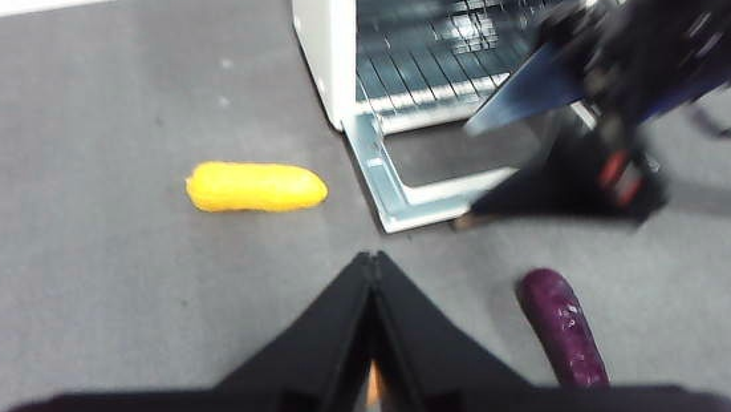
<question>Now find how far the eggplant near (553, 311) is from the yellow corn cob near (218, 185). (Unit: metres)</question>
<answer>0.325 m or so.</answer>
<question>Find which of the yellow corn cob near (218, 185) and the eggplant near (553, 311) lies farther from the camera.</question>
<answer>The yellow corn cob is further.</answer>
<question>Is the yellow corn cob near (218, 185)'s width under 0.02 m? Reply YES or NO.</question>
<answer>NO</answer>
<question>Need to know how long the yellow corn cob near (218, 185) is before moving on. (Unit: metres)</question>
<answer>About 0.135 m.</answer>
